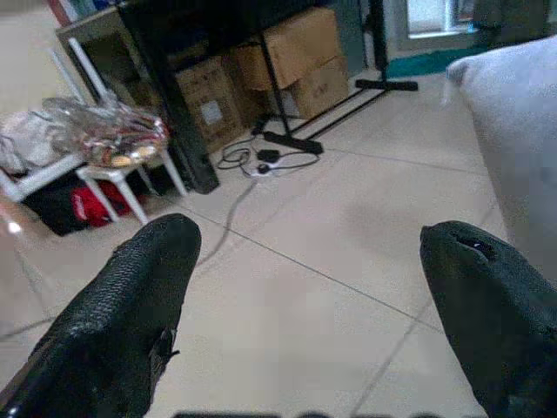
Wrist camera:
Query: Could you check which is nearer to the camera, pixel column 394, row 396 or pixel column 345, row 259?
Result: pixel column 394, row 396
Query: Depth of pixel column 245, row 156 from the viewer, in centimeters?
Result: approximately 150.8 cm
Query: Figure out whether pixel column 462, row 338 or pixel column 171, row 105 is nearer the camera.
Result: pixel column 462, row 338
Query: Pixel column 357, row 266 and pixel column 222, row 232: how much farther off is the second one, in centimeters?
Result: approximately 25.9 cm
